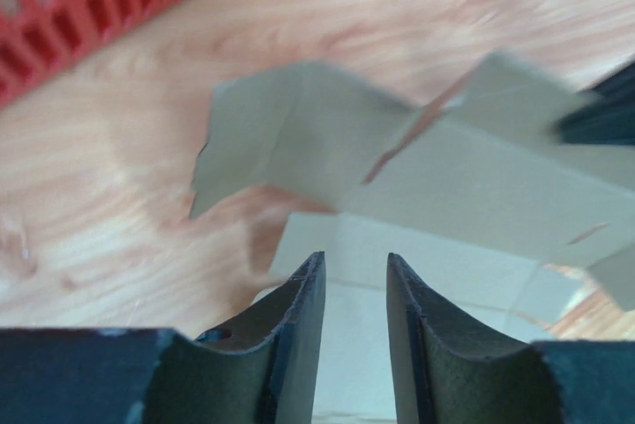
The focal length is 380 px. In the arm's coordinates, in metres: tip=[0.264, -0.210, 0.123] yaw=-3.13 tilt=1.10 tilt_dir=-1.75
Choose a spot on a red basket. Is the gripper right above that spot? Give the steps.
Red basket: pixel (39, 34)
Spot straight below the gripper: (293, 270)
Gap right in the picture ~ -0.139 m
Gap up in the picture ~ 0.107 m
Picture right, in the arm's axes = (cos(yaw), sin(yaw)) = (cos(-3.13), sin(-3.13)) = (-1.000, -0.012)
Picture up, in the arm's axes = (-sin(yaw), cos(yaw)) = (0.012, -1.000)
Move = gap right * picture right + gap up * picture up = -0.139 * (-1.000, -0.012) + 0.107 * (0.012, -1.000) = (0.140, -0.105) m
New position = tip + move = (0.264, -0.210) + (0.140, -0.105) = (0.404, -0.315) m
Distance to move = sqrt(0.140**2 + (-0.105)**2) = 0.175 m
Lined up (within 0.02 m)? 0.175 >= 0.02, so no
